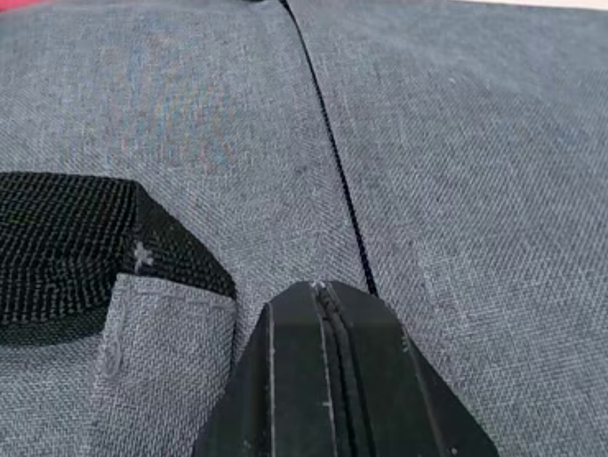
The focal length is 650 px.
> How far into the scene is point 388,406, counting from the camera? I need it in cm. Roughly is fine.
The camera is 7 cm from point 388,406.
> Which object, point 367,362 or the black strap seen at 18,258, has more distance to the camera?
the black strap seen at 18,258
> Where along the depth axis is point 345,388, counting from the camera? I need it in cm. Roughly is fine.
Approximately 7 cm.
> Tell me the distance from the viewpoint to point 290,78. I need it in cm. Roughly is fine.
15 cm, roughly.
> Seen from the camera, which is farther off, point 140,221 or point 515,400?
Point 140,221 is farther.
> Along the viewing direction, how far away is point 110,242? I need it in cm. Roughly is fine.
Its depth is about 11 cm.
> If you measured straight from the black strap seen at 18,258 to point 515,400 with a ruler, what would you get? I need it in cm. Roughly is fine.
roughly 8 cm
